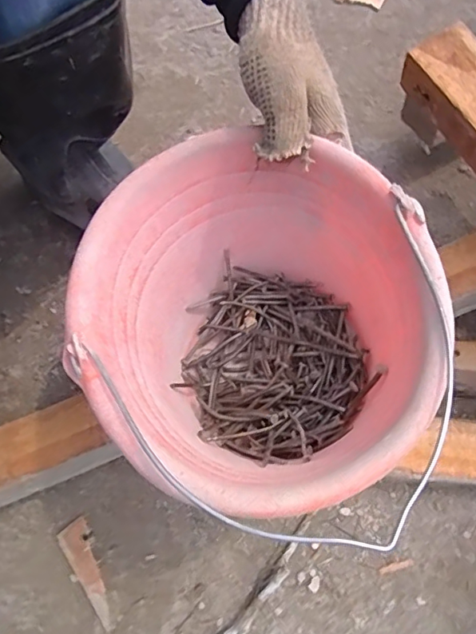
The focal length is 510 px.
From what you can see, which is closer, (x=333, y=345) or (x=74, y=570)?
(x=333, y=345)

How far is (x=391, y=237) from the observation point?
0.311 metres

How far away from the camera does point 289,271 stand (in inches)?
17.87

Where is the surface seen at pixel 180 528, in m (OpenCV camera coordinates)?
(-0.052, 0.195, 0.474)

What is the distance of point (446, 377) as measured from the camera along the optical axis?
257 millimetres

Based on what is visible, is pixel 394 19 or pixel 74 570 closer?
pixel 74 570

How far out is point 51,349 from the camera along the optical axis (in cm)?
55.0

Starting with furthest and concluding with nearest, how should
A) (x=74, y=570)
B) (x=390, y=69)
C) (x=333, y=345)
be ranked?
(x=390, y=69), (x=74, y=570), (x=333, y=345)

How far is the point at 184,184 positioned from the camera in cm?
38.7

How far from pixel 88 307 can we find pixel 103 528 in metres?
0.262

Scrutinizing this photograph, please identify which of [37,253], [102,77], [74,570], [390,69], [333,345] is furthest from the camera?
[390,69]

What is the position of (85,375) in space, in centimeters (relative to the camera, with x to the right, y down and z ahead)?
(-8.5, 3.2, 28.7)

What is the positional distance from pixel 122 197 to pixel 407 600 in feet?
1.359

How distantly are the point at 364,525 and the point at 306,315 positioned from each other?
0.666ft

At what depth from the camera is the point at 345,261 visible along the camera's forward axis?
1.321ft

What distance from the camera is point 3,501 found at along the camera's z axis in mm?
465

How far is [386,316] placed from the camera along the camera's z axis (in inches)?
14.02

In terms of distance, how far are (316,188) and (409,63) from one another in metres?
0.150

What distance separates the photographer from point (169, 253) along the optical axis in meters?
0.406

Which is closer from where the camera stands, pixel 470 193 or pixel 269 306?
pixel 269 306

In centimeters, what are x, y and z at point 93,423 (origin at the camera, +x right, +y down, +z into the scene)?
(-12.6, 9.3, 45.3)

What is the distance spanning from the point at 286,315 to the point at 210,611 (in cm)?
26.6

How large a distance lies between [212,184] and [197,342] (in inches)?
5.70
